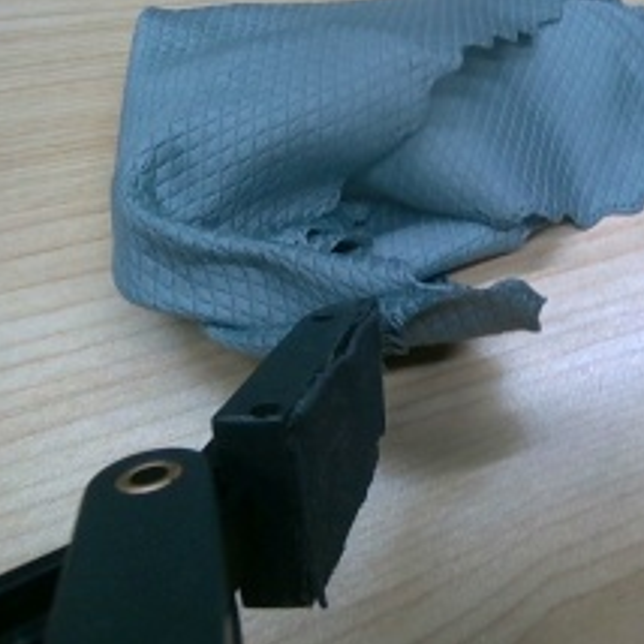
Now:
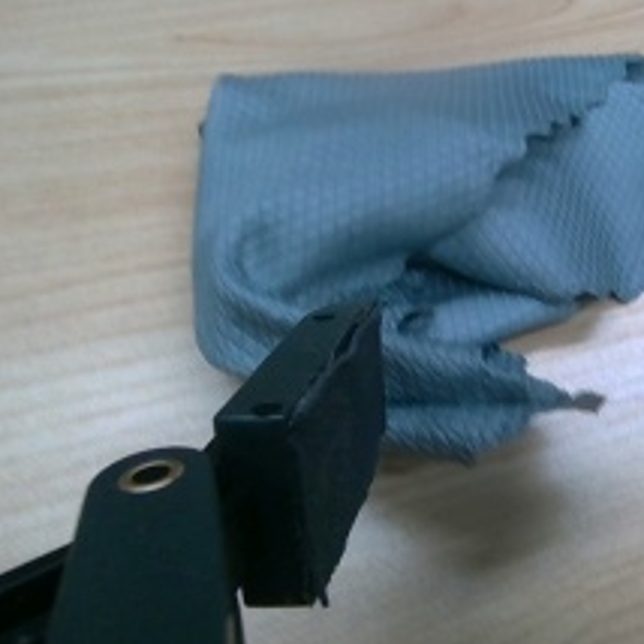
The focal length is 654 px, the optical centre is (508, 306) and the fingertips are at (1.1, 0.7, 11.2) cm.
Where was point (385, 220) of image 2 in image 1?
[309, 139]
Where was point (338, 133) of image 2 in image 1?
[259, 53]
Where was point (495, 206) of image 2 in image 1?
[433, 125]
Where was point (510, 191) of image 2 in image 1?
[451, 110]
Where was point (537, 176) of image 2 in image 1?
[482, 95]
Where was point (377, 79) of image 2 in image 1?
[316, 8]
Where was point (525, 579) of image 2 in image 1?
[473, 515]
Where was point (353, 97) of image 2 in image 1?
[287, 25]
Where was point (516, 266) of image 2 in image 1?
[458, 189]
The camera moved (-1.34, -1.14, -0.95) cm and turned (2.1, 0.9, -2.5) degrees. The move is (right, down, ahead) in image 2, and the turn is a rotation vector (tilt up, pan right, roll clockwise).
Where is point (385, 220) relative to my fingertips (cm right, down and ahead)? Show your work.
In image 1: (309, 139)
Lens distortion: small
With the camera's turn undone = (309, 139) rotated by (-2.1, -0.9, 2.5) degrees = (306, 155)
Parallax in x = 306 - 385 = -79 px
Pixels from centre = 306 - 508 = -202 px
Depth = (focal length * move right - pixels from centre * move ahead) / parallax = (654 * (-1.34) - (-202) * (-0.95)) / (-79) = (-876.36 - 191.9) / (-79) = -1068.26 / (-79) = 13.5 cm
Right of the camera = (x - centre x) * depth / focal length = (385 - 508) * 13.5 / 654 = -2.5 cm
Down from the camera = (y - centre y) * depth / focal length = (220 - 306) * 13.5 / 654 = -1.8 cm
Offset = (right, down, depth) - fingertips = (-2.5, -1.8, 13.5) - (1.1, 0.7, 11.2) = (-3.6, -2.5, 2.3) cm
Is that point where the fingertips would close? no
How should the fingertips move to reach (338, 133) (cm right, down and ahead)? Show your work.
In image 1: (259, 53)
Lens distortion: small
With the camera's turn undone = (259, 53) rotated by (-2.1, -0.9, 2.5) degrees = (261, 68)
Parallax in x = 261 - 338 = -77 px
Pixels from centre = 261 - 508 = -247 px
Depth = (focal length * move right - pixels from centre * move ahead) / parallax = (654 * (-1.34) - (-247) * (-0.95)) / (-77) = (-876.36 - 234.65) / (-77) = -1111.01 / (-77) = 14.4 cm
Right of the camera = (x - centre x) * depth / focal length = (338 - 508) * 14.4 / 654 = -3.7 cm
Down from the camera = (y - centre y) * depth / focal length = (133 - 306) * 14.4 / 654 = -3.8 cm
Offset = (right, down, depth) - fingertips = (-3.7, -3.8, 14.4) - (1.1, 0.7, 11.2) = (-4.8, -4.5, 3.2) cm
Is that point where the fingertips would close? no
